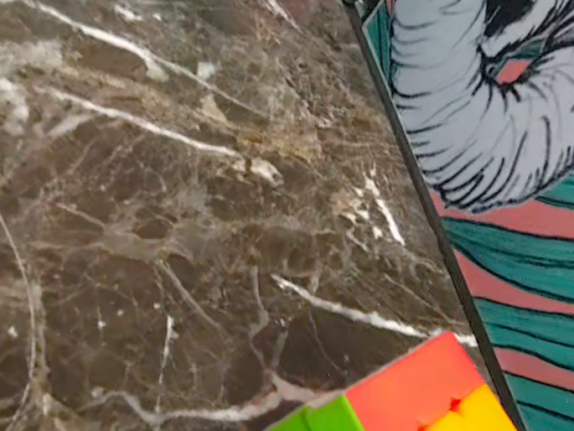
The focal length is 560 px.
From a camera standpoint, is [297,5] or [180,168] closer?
[180,168]

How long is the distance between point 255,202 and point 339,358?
7.3 cm

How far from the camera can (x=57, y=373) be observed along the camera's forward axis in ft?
0.51

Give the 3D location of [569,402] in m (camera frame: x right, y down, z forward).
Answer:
(0.160, 0.102, 0.328)

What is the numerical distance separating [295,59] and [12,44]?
0.16m

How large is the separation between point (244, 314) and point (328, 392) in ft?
0.14

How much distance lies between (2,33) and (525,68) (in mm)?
310

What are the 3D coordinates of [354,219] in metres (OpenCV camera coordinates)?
(0.032, 0.004, 0.286)

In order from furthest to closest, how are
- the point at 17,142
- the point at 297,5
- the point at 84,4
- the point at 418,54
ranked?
1. the point at 418,54
2. the point at 297,5
3. the point at 84,4
4. the point at 17,142

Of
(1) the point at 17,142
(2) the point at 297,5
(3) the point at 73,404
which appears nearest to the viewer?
(3) the point at 73,404

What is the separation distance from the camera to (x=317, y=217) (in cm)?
27.0

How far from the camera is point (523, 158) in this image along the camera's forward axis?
0.38 metres

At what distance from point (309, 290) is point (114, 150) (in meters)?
0.10

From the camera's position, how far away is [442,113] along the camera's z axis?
44.2 cm

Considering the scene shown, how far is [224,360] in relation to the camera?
7.61 inches

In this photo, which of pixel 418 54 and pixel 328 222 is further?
pixel 418 54

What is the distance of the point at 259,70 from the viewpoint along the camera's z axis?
1.024 feet

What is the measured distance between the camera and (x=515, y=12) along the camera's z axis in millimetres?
410

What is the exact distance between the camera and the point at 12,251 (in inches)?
6.75

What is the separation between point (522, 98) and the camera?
393 millimetres

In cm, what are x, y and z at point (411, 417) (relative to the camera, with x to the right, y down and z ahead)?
(3.3, 5.1, 14.8)

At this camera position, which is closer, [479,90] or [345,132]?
[345,132]

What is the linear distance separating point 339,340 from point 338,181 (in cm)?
8.8
